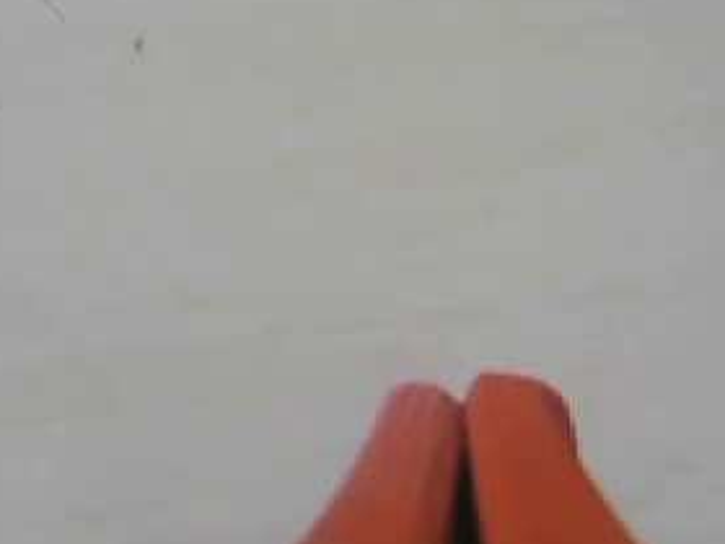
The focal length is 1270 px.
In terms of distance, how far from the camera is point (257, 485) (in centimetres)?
34.8

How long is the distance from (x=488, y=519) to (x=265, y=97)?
0.400 m

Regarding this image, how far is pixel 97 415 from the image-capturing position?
0.375 m

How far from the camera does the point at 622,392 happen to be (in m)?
0.352

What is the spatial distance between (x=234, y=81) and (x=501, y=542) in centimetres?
41.7

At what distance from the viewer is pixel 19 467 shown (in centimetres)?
36.4

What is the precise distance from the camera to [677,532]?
0.317m

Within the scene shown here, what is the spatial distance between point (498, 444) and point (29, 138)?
0.406 metres

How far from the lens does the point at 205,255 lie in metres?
0.419

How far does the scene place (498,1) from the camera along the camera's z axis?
1.680ft

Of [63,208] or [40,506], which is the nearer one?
[40,506]

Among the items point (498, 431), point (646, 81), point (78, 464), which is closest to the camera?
point (498, 431)

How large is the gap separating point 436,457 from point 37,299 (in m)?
0.331

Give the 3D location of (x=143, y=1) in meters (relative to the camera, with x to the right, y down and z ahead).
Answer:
(-0.093, -0.116, 0.547)

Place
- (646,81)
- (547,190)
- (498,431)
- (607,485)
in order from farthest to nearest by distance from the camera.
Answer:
(646,81)
(547,190)
(607,485)
(498,431)

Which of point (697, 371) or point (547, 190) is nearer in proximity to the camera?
point (697, 371)

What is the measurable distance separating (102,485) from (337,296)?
0.287ft

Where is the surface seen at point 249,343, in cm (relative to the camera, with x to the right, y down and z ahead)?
(-3.3, 2.1, 38.7)

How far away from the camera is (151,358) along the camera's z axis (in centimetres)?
38.8

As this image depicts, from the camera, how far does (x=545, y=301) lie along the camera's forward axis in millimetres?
382

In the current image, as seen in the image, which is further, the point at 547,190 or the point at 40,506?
the point at 547,190

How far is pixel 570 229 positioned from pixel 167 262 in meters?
0.130

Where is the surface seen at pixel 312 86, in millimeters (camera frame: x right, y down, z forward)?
(-19, -70, 482)
